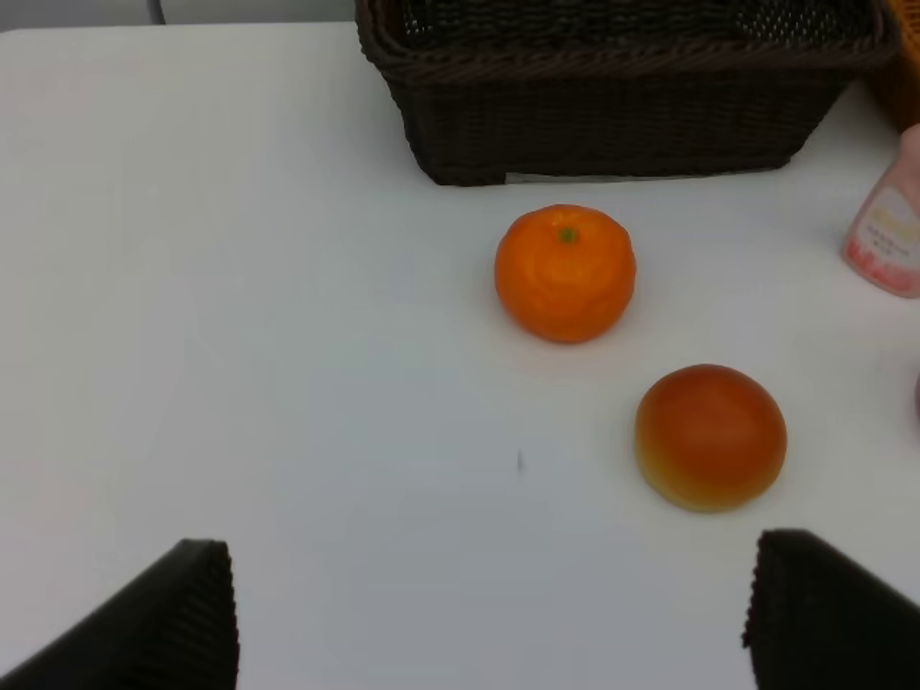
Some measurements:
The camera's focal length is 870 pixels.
Which way should the gripper drift, right or left, to steer clear of the pink bottle at pixel (x=883, y=240)?
Answer: Left
Shifting my gaze from the pink bottle at pixel (x=883, y=240) to the round fruit at pixel (x=564, y=259) in this shot, do my eyes move left or right?
Answer: Left
